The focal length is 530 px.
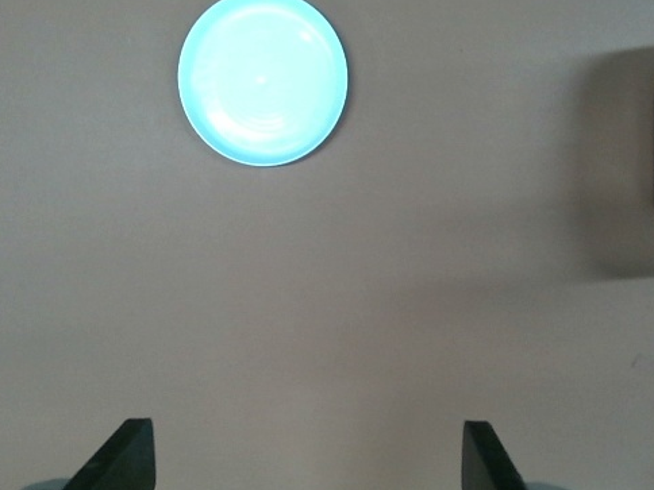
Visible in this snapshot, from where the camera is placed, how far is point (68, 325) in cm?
64.5

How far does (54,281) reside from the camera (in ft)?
2.09

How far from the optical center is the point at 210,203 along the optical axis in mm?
613

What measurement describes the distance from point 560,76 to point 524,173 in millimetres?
111

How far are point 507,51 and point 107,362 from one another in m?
0.59

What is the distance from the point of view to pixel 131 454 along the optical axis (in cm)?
13.6

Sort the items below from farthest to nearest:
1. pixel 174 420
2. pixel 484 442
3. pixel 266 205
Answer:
pixel 174 420 > pixel 266 205 > pixel 484 442

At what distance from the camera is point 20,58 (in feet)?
1.97

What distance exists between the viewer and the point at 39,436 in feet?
2.20

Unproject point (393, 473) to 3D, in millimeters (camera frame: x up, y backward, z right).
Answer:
(-288, -653, 85)

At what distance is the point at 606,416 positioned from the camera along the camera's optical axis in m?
0.63

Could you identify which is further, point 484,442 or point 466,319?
point 466,319

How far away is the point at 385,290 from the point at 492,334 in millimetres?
139

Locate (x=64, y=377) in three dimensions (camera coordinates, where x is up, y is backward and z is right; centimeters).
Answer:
(-16.5, -65.6, -32.8)

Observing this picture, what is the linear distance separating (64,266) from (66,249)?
0.072ft

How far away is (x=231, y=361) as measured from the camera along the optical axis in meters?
0.64

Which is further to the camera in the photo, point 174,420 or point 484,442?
point 174,420

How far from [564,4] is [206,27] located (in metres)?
0.39

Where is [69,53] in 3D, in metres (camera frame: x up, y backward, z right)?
(0.216, -0.595, -0.289)

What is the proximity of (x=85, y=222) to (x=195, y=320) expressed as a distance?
0.568ft

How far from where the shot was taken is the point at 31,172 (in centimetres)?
61.9

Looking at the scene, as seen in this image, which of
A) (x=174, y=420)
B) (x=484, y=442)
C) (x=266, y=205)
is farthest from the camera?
(x=174, y=420)
